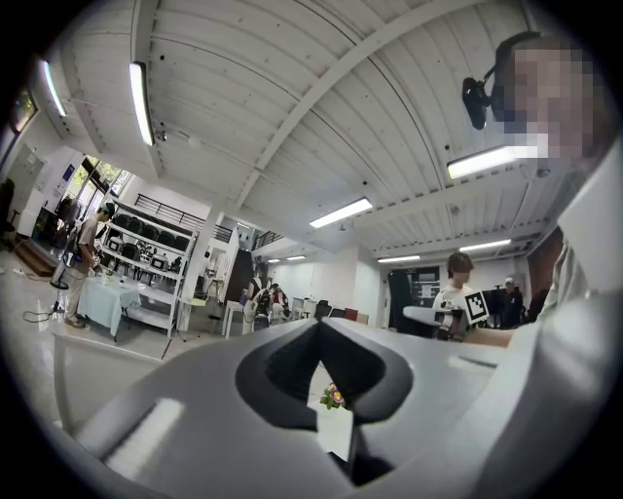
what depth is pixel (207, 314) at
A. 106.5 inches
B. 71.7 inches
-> A. 106.5 inches
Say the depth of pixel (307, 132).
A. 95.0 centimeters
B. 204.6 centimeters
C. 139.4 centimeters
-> C. 139.4 centimeters
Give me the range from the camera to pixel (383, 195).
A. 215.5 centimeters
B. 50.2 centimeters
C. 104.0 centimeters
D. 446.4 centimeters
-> A. 215.5 centimeters
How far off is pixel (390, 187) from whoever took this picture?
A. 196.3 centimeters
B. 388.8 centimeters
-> A. 196.3 centimeters
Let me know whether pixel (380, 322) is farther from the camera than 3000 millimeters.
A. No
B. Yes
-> B. Yes
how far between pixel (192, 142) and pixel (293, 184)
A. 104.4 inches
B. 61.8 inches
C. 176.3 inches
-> B. 61.8 inches
